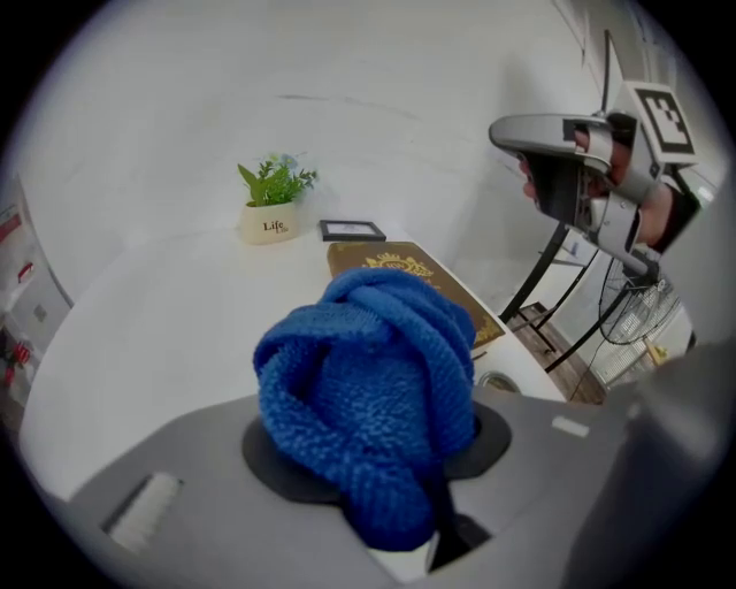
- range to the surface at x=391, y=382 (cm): 6
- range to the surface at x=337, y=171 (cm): 37
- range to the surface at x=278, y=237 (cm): 33
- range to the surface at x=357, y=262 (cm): 23
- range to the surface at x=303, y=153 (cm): 32
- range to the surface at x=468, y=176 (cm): 47
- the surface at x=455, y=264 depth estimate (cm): 73
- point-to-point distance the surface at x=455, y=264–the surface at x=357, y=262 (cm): 65
